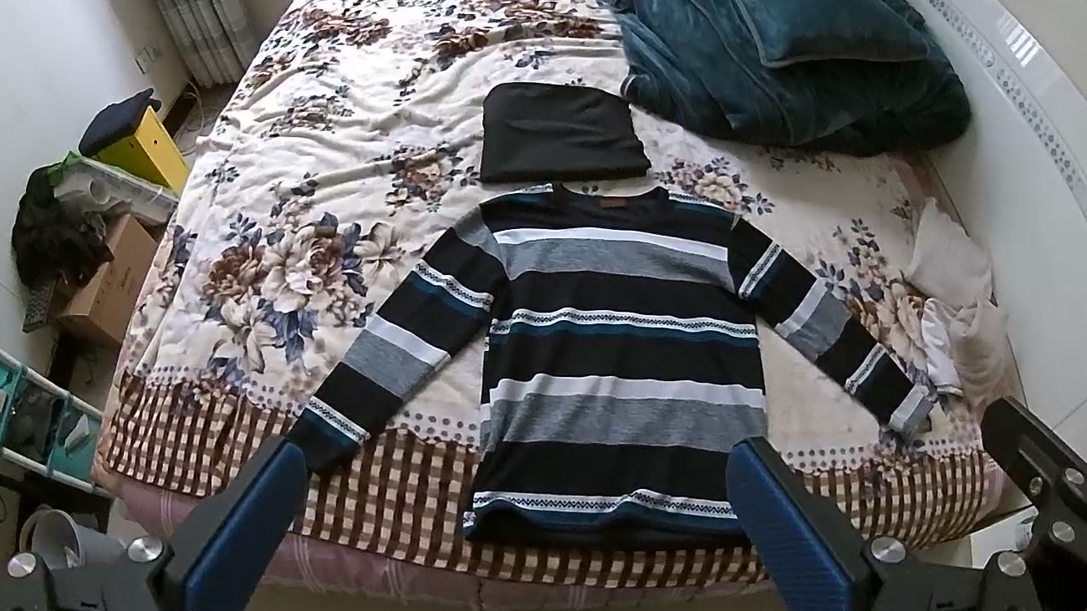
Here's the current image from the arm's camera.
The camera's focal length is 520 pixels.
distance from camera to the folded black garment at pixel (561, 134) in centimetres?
about 93.9 centimetres

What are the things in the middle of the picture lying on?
They are lying on a bed with a floral and checked cover.

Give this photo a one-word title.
Sweater

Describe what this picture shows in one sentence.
A striped long-sleeved top is spread flat on a flowery bed below a folded black cloth, with two dark gripper jaws reaching in from the bottom of the view.

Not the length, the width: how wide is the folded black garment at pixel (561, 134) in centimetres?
about 29.0 centimetres

